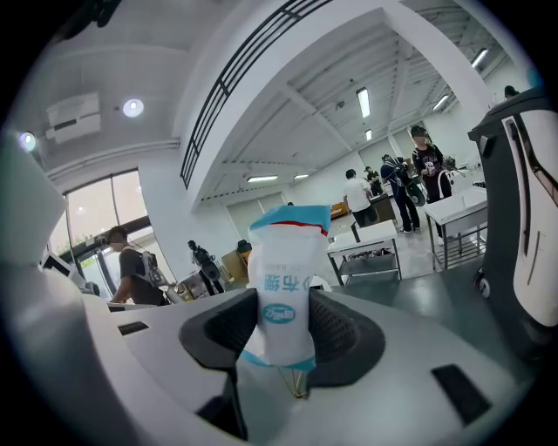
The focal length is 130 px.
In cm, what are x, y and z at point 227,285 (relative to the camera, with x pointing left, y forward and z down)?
(162.0, 352.3, 174.5)

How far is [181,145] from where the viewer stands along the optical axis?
3.479 metres

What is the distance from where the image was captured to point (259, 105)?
4.397ft

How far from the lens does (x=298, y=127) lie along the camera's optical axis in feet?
8.706

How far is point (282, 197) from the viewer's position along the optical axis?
22.971ft

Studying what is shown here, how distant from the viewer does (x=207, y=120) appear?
204.8cm

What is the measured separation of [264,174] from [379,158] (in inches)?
185.57

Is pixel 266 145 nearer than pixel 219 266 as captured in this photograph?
Yes

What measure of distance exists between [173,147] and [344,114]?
5691 millimetres

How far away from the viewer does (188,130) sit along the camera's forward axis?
2.833 m

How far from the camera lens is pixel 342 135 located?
149.79 inches

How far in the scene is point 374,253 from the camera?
191.2 centimetres

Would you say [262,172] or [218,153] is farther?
[262,172]

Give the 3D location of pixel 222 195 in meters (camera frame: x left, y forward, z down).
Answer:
(2.284, 4.745, -1.161)

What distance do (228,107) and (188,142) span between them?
2254 mm

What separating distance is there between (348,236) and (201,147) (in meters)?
3.278

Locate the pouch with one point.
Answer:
(282, 287)

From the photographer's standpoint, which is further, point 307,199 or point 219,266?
point 307,199
